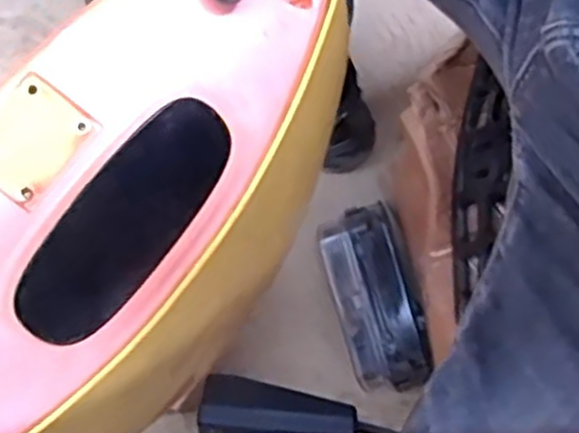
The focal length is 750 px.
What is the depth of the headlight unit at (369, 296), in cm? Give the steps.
Opposite edges: (352, 207), (404, 391)
Physical size ≈ 19.4 cm
Size in the image = √((404 − 352)² + (391 − 207)²) = 191 px
Distance from the camera = focal length × physical size / size in the image = 750 × 19.4 / 191 = 76.2 cm
